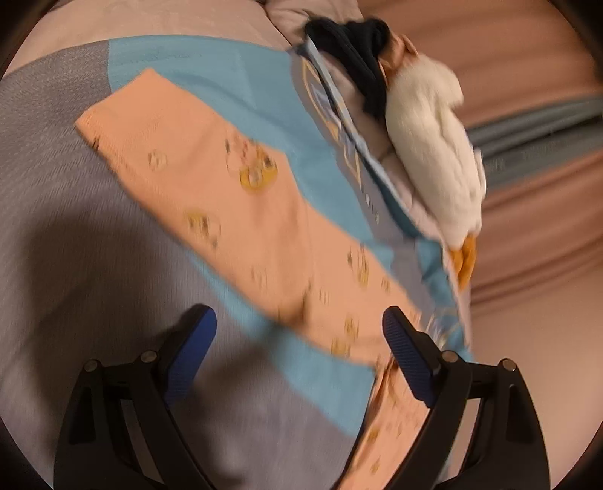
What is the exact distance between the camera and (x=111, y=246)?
3.12 inches

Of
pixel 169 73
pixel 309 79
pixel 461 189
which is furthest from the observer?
pixel 461 189

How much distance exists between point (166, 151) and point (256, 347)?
0.411 feet

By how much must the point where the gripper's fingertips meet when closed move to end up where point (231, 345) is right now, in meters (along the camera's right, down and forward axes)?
(-0.039, 0.018, -0.016)

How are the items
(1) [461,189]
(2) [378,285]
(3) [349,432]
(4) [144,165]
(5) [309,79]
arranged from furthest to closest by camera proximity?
(1) [461,189] → (5) [309,79] → (2) [378,285] → (3) [349,432] → (4) [144,165]

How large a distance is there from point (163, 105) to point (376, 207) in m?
0.329

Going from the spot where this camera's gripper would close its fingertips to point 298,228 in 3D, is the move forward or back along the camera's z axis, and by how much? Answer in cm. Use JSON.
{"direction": "forward", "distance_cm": 4.5}

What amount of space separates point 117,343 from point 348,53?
53.0 cm

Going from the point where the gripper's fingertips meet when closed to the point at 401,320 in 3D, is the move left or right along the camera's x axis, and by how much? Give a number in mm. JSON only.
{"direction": "right", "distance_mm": 45}

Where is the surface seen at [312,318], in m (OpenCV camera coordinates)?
(0.007, 0.050, 0.160)

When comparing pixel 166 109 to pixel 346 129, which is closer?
pixel 166 109

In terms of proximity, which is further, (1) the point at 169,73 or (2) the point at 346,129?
(2) the point at 346,129

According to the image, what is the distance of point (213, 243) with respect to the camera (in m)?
0.121

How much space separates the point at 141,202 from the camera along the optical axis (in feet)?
0.313

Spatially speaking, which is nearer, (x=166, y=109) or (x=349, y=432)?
(x=166, y=109)

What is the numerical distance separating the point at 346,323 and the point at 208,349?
0.125 m

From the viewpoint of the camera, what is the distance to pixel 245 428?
0.320 feet

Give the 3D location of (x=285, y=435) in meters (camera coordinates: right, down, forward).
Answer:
(-0.012, 0.122, 0.114)

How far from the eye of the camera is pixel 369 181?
384 millimetres

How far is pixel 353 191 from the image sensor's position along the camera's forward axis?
0.309 m

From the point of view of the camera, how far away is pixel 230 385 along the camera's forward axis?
104 mm

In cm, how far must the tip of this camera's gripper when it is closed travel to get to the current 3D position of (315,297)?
4.0

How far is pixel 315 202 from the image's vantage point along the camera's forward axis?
221 mm

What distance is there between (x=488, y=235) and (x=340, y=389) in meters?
1.398

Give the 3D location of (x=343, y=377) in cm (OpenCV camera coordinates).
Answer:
(3.5, 11.2, 17.8)

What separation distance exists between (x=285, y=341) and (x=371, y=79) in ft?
1.541

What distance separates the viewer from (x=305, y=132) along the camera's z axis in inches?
9.82
